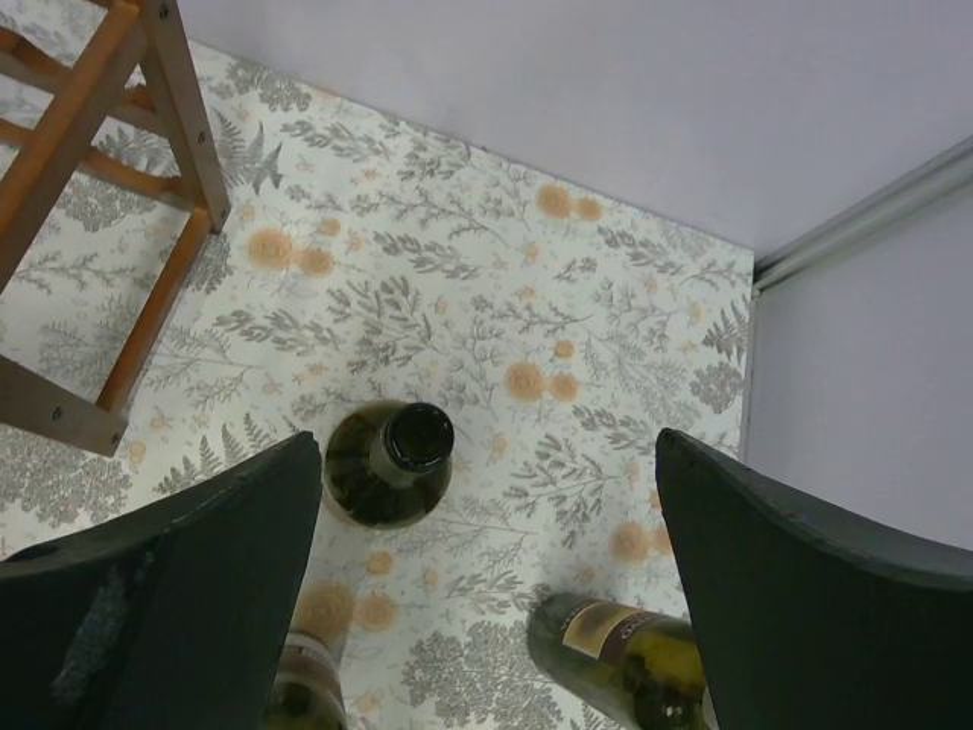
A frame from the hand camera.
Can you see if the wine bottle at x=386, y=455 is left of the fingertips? yep
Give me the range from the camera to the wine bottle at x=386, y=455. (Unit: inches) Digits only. 9.5
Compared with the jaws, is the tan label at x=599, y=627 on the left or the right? right
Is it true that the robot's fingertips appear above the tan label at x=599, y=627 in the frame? yep
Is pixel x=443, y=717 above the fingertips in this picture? nope
